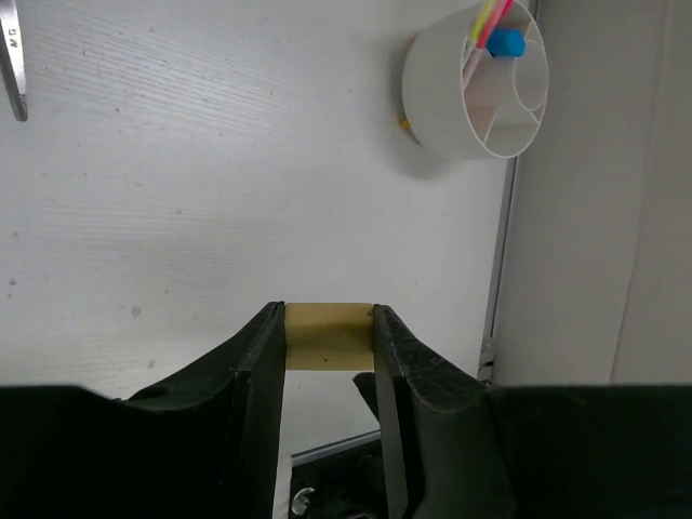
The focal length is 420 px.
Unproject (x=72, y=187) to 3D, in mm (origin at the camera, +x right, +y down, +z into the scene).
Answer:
(-189, -54, 287)

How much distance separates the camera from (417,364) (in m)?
0.089

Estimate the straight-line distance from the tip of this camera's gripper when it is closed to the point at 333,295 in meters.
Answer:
0.292

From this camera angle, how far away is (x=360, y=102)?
42.5cm

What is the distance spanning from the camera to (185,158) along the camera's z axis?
330 mm

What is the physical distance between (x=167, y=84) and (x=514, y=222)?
530 mm

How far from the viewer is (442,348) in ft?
1.873

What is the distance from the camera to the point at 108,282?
0.310 m

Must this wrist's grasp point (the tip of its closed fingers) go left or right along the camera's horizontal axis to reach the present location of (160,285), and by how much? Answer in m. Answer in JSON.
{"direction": "left", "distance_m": 0.143}

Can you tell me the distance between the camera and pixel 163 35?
1.008 feet

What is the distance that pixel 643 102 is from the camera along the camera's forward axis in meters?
0.547

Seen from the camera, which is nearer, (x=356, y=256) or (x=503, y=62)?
(x=503, y=62)

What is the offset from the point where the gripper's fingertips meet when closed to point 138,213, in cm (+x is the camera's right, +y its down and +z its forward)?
(-15.2, -5.5, 16.6)

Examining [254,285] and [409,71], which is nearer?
[254,285]

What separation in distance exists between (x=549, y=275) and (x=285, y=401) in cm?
43.8

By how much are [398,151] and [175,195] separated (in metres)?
0.245

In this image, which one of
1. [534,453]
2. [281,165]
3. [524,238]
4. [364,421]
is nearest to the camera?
[534,453]

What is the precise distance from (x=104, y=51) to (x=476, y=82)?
0.317m

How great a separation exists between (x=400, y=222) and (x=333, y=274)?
0.106 meters

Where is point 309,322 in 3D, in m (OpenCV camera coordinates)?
(-0.013, 0.019, 0.141)

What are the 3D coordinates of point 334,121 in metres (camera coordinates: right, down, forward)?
(-0.014, -0.140, 0.410)

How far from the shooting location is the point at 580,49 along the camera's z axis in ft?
1.984

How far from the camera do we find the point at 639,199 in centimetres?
55.0

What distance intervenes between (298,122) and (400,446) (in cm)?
35.2

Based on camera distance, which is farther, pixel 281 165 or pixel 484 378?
pixel 484 378

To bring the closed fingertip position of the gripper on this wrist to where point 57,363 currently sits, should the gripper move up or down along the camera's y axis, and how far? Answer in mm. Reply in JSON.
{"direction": "down", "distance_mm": 54}

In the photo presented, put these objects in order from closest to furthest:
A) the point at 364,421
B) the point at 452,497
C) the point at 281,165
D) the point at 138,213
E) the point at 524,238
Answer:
the point at 452,497, the point at 138,213, the point at 281,165, the point at 364,421, the point at 524,238
